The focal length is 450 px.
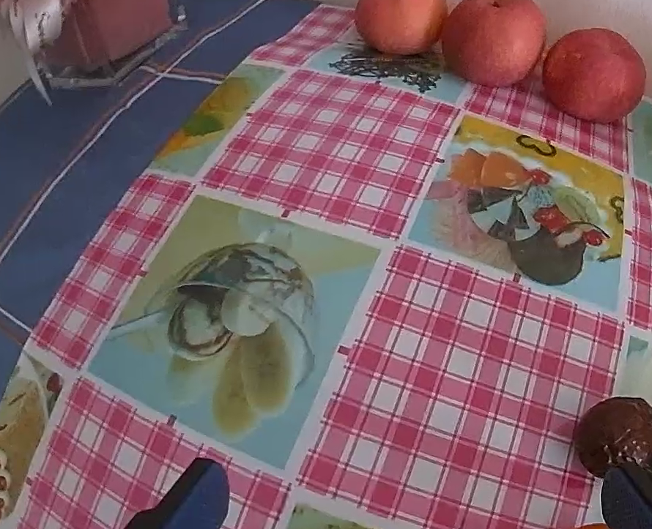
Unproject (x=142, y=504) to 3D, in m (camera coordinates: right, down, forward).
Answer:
(-0.079, 0.091, 0.152)

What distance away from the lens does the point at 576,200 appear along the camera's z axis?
0.707ft

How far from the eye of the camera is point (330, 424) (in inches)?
6.54

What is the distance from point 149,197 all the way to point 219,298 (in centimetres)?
8.5

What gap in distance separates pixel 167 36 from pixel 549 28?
0.32 metres

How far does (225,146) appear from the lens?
25.4 centimetres

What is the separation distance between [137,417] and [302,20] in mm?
329

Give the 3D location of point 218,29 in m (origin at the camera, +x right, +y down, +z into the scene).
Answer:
(-0.102, -0.208, 0.352)

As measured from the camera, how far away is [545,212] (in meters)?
0.21

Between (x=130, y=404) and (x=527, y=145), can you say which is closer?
(x=130, y=404)

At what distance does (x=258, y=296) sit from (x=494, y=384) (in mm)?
108

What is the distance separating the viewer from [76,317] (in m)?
0.20

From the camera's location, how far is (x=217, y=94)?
0.937ft

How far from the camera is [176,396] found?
0.579 feet

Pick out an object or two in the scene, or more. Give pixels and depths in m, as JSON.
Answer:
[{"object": "dark brown fruit", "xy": [615, 432], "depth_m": 0.128}]

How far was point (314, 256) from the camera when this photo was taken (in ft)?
0.68

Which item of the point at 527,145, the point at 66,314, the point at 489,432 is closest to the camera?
the point at 489,432

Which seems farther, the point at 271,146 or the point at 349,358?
the point at 271,146
